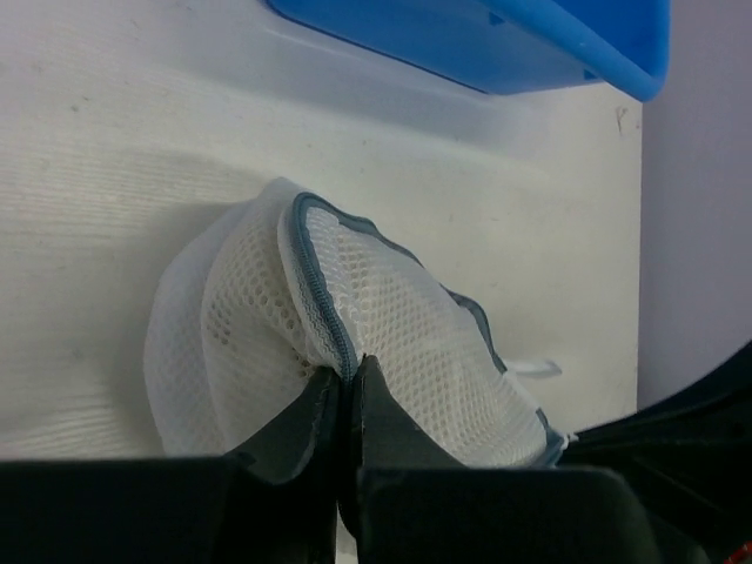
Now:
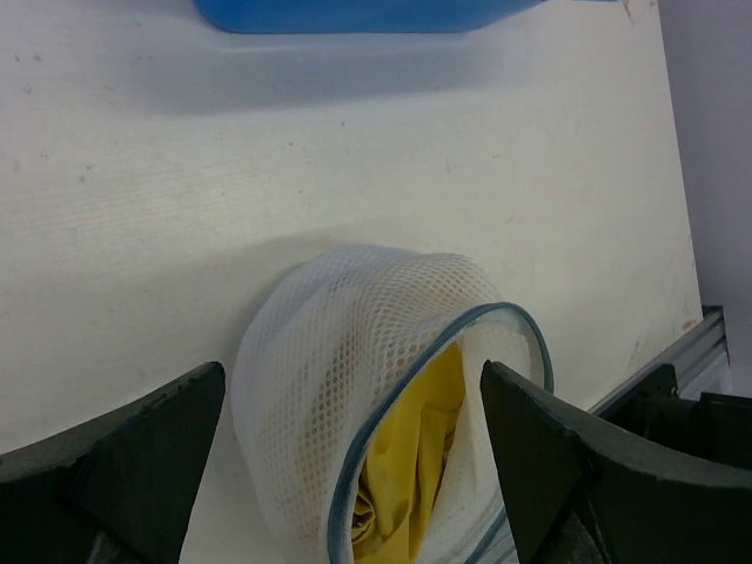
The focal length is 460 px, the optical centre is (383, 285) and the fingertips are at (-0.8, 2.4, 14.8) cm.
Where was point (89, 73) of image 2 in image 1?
[120, 0]
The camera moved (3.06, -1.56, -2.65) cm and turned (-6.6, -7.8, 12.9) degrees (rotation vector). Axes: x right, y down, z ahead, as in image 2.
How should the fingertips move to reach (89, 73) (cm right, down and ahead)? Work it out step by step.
Match in image 1: (120, 0)
Lens distortion: small
Without the rotation = (120, 0) rotated by (6.6, 7.8, -12.9) degrees = (121, 8)
Disparity in y = 8 - 73 = -65 px
Pixels from centre = 8 - 285 = -277 px
Depth = (focal length * move down - pixels from centre * move ahead) / disparity = (460 * (-1.56) - (-277) * (-2.65)) / (-65) = (-717.6 - 734.05) / (-65) = -1451.65 / (-65) = 22.3 cm
Right of the camera: about -14.5 cm
Down from the camera: about -10.5 cm
From the fingertips = (right, down, depth) - fingertips = (-14.5, -10.5, 22.3) - (-0.8, 2.4, 14.8) = (-13.7, -12.9, 7.5) cm
Between the fingers? no
